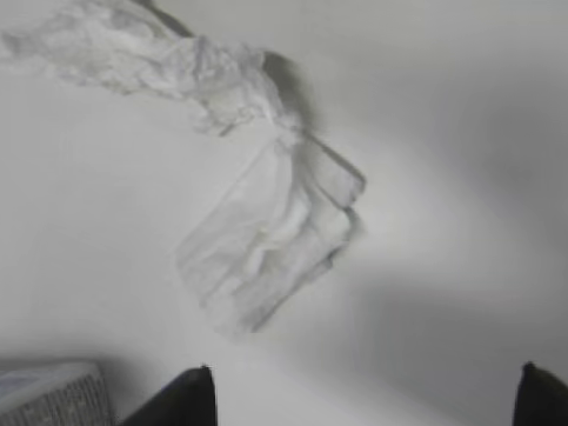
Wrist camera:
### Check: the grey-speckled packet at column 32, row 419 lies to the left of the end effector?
Yes

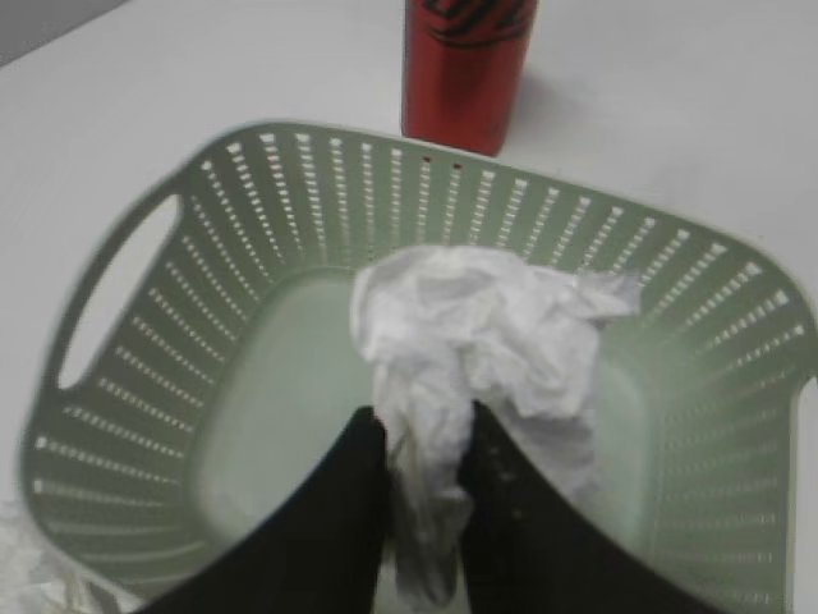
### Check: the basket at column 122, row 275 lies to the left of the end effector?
Yes

